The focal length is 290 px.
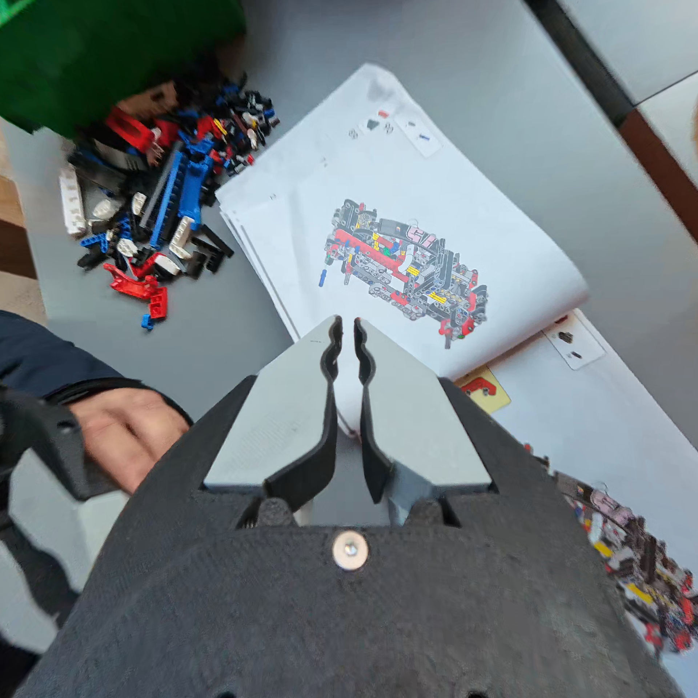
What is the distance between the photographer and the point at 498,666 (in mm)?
38

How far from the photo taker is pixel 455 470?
0.067m

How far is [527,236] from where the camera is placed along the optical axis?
0.205 metres

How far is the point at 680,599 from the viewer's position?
0.184m

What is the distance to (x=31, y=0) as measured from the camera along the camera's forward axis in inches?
9.64

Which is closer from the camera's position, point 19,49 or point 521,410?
point 521,410

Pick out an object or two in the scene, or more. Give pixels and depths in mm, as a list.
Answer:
- table [211,340]: 294 mm
- brick-built model [404,264]: 235 mm

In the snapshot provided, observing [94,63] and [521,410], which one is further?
[94,63]

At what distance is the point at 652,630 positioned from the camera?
0.187 m

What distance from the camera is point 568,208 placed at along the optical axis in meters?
0.221

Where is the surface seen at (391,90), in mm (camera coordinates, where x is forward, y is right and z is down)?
(260, 38, -229)

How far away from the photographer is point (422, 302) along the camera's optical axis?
0.741 feet

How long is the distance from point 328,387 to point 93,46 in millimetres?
438

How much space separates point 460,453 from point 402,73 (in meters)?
0.335

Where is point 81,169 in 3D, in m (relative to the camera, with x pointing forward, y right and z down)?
(0.345, -0.314, -0.211)

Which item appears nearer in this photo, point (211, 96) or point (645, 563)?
point (645, 563)

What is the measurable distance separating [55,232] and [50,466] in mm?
394

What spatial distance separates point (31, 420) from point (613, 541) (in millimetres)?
338
